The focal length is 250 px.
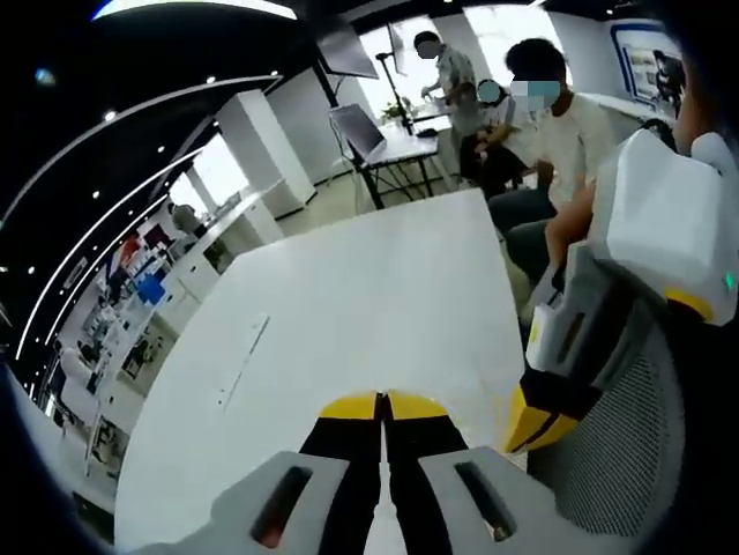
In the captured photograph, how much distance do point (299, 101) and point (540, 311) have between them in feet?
17.261

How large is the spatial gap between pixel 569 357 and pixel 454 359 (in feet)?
0.837

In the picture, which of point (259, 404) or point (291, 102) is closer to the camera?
point (259, 404)

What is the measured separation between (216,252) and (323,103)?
331.5cm

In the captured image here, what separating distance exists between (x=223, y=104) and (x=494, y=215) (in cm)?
500.9

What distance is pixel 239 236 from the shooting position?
281.3 cm

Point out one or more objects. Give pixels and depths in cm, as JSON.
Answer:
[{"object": "counter", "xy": [346, 312], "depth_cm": 50.9}, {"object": "monitor", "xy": [358, 127], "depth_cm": 83.8}]

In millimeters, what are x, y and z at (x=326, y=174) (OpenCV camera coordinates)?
(-1054, -2181, 4729)

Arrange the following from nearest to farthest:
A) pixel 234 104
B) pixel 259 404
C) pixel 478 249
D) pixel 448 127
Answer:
pixel 259 404 < pixel 478 249 < pixel 448 127 < pixel 234 104

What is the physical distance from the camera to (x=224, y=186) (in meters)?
4.444

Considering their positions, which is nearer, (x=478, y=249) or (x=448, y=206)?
(x=478, y=249)

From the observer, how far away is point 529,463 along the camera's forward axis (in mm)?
185

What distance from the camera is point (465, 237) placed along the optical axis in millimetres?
537

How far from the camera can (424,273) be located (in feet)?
1.654

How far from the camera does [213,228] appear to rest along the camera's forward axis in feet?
9.727

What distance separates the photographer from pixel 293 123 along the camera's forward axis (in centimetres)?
400.9

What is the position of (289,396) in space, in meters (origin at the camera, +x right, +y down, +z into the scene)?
(-0.163, 0.219, 0.399)

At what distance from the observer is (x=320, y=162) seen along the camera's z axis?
4571mm
